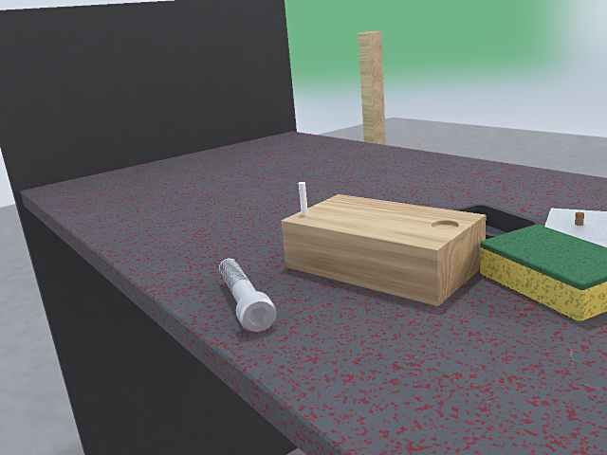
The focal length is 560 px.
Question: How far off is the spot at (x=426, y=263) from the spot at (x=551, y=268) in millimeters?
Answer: around 98 millimetres

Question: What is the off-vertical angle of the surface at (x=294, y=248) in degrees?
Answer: around 0°

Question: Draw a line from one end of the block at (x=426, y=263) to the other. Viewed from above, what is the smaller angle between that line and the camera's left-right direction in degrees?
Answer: around 40°

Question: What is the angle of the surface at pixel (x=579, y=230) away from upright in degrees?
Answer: around 90°

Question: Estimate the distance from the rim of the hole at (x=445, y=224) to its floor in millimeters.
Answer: around 4 millimetres

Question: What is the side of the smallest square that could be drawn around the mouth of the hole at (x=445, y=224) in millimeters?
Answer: around 25 millimetres

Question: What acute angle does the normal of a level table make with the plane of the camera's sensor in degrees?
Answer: around 20°

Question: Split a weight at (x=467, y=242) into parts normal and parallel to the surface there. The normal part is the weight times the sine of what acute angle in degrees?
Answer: around 0°

